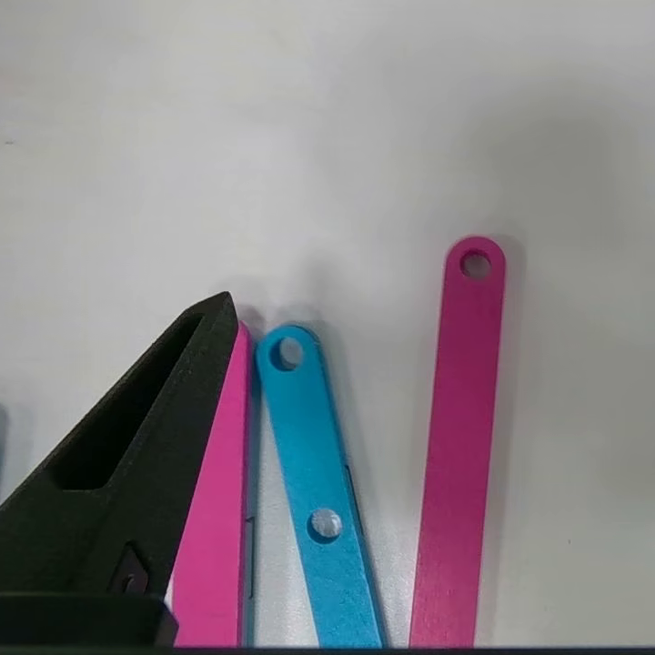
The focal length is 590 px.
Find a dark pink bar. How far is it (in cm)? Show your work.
Location: (459, 437)
Edges: (428, 439), (491, 445)
Size in the image = sqrt((491 - 428)^2 + (445 - 439)^2) = 63 px
True size ≈ 1.8 cm
Depth = focal length * true size / size in the image = 590 * 1.8 / 63 = 16.9 cm
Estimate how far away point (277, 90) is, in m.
0.188
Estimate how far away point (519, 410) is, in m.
0.172
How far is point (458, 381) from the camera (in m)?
0.168
